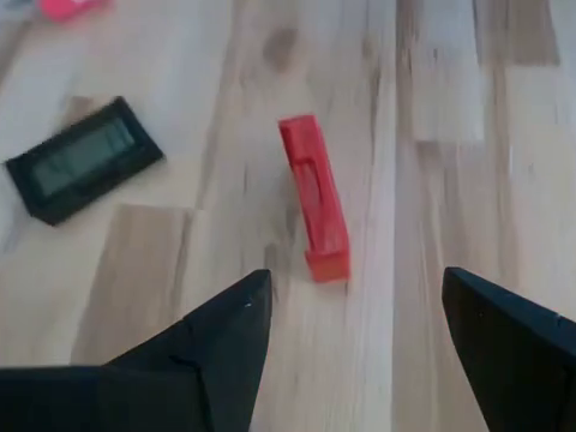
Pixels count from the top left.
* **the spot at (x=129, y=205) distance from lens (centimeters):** 19
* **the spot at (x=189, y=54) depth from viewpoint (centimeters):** 23
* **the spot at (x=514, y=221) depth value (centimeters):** 16
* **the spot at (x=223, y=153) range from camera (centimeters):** 20
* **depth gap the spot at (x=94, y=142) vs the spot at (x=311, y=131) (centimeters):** 4
